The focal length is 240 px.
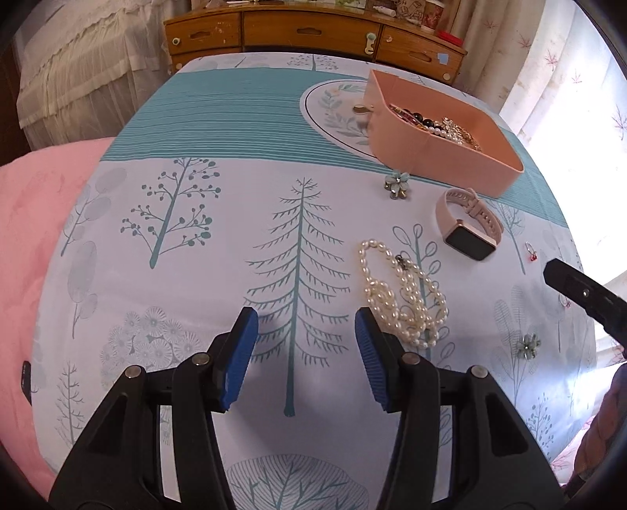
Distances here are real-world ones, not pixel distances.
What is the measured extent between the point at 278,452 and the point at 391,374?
0.277ft

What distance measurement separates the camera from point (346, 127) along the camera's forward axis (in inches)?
8.78

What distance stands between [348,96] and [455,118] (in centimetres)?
14.7

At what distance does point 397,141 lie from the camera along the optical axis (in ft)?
0.571

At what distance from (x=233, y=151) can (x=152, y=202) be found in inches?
3.24

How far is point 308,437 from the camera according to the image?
0.100 m

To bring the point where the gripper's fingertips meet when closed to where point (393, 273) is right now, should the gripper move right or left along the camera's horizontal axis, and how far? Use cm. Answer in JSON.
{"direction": "right", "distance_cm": 5.6}

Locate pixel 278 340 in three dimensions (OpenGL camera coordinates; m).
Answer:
(-0.016, -0.052, -0.125)

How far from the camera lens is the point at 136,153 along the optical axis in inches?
7.47

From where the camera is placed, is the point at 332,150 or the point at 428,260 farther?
the point at 332,150

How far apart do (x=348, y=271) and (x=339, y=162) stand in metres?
0.098

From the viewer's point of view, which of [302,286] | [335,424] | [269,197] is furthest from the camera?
[269,197]

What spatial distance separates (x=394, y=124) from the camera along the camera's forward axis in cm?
16.5

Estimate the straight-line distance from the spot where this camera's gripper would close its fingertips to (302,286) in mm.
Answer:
16

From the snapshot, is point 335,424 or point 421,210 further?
point 421,210

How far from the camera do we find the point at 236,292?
13.7 cm

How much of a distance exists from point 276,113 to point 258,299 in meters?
0.194

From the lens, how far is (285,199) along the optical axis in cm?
17.1

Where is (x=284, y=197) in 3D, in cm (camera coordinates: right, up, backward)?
(-1.7, 3.5, -17.2)

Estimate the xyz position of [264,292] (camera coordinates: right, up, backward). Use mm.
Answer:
(-25, -27, -138)

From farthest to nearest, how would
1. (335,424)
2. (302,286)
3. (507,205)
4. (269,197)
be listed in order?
(507,205) > (269,197) > (302,286) > (335,424)

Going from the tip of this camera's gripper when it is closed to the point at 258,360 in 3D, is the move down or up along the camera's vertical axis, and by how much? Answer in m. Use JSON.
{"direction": "down", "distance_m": 0.027}

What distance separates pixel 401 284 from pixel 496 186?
0.162m

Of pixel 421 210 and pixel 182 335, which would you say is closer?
pixel 182 335

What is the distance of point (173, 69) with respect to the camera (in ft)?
2.319

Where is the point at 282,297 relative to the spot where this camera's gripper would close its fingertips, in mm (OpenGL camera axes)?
(-14, 5, -7)

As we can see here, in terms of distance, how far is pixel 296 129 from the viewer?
0.215m
